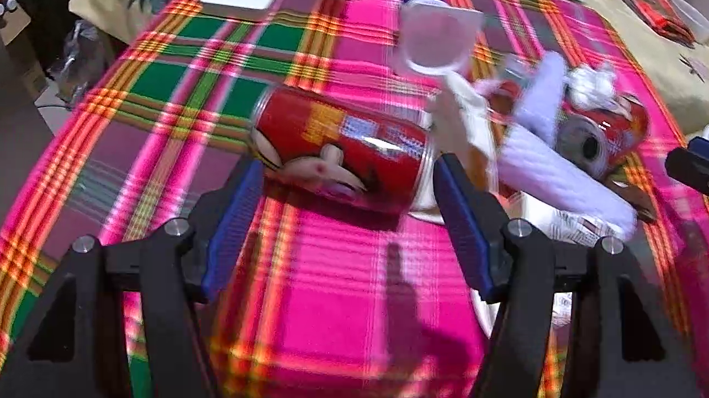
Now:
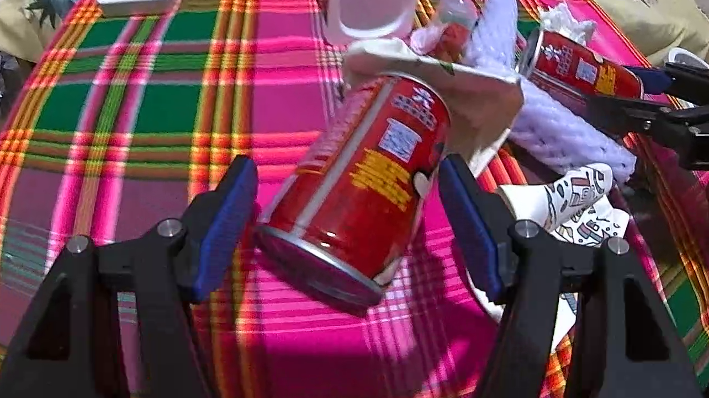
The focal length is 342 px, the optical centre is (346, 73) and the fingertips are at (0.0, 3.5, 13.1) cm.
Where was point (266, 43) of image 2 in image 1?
[343, 63]
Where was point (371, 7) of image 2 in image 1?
[436, 50]
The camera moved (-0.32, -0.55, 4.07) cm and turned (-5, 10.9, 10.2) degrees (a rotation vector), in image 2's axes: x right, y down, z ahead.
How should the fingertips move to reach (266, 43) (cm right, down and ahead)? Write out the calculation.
Match in image 1: (343, 63)
Lens distortion: small
Without the rotation = (343, 63) rotated by (5, -10.9, -10.2) degrees = (273, 39)
Parallax in x = 273 − 266 = 7 px, too small to triangulate
Estimated depth ≈ 22.0 cm
Right of the camera ≈ -5.3 cm
Down from the camera ≈ -2.0 cm
Offset = (right, down, depth) − fingertips = (-5.3, -2.0, 22.0) − (0.0, 3.5, 13.1) = (-5.3, -5.5, 8.9) cm
Between the fingers? no
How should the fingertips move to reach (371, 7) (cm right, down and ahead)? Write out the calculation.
Match in image 1: (436, 50)
Lens distortion: too large to triangulate
Estimated depth ≈ 22.1 cm
Right of the camera = (x − centre x) × depth / focal length = (371 − 346) × 22.1 / 342 = 1.6 cm
Down from the camera = (y − centre y) × depth / focal length = (7 − 73) × 22.1 / 342 = -4.3 cm
Offset = (right, down, depth) − fingertips = (1.6, -4.3, 22.1) − (0.0, 3.5, 13.1) = (1.6, -7.8, 9.0) cm
Between the fingers? no
